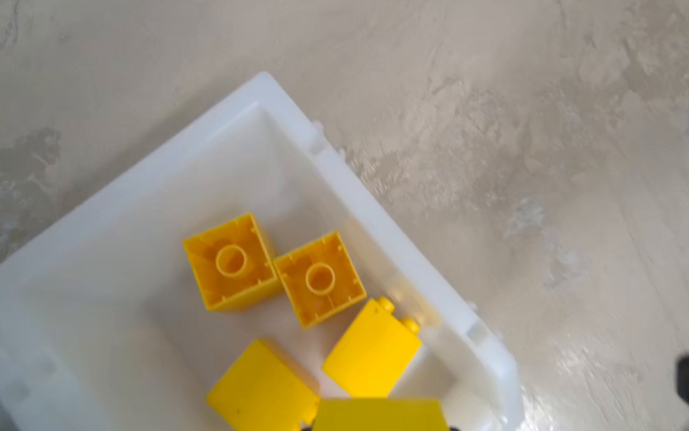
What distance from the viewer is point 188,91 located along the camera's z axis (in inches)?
9.06

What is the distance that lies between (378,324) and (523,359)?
96 millimetres

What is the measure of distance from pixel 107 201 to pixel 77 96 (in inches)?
5.15

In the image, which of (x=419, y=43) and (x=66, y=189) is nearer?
(x=66, y=189)

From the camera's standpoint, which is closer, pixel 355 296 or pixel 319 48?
pixel 355 296

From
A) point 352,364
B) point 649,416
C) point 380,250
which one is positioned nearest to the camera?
point 380,250

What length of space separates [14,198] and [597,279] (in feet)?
1.090

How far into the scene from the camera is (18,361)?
12.1cm

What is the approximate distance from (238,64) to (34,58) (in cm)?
11.3

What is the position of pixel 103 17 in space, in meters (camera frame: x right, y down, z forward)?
(-0.140, -0.109, 0.243)

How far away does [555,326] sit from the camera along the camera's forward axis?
19.5 centimetres

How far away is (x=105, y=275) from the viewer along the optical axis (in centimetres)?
15.8

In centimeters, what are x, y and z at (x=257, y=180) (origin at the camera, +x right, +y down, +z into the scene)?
(-4.3, -1.6, 19.6)

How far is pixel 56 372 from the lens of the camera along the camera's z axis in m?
0.119

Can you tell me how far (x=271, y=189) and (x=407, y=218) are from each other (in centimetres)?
7.8

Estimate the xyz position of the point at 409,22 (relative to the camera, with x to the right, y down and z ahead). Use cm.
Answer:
(4.4, -11.7, 24.2)

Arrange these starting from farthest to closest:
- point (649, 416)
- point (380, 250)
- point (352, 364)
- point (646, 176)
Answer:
point (646, 176), point (649, 416), point (352, 364), point (380, 250)

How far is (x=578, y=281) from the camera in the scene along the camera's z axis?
0.660 feet

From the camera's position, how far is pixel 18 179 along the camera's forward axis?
21.8 cm

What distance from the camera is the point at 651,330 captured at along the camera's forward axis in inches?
7.62

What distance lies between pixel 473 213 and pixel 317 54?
0.437ft

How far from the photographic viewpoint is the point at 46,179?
21.8cm
